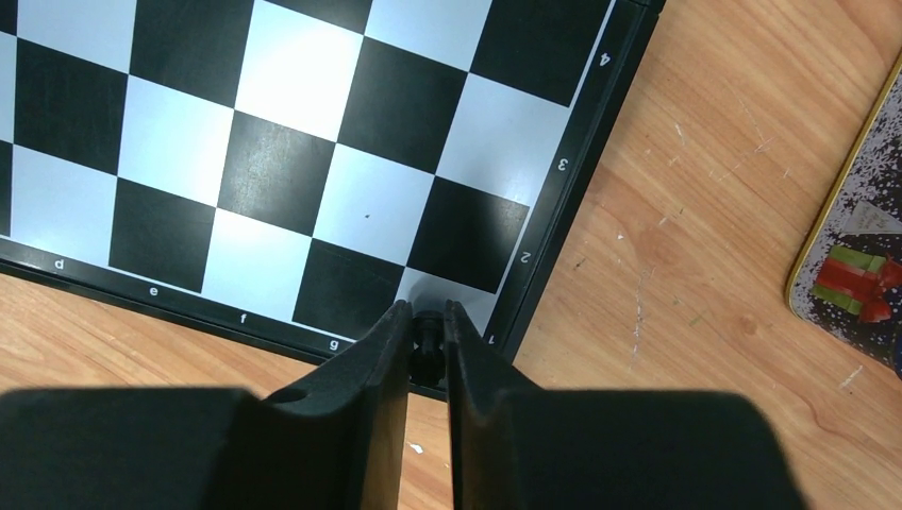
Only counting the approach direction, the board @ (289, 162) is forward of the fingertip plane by 1.2 inches.
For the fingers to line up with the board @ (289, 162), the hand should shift 1.7 inches to the left.
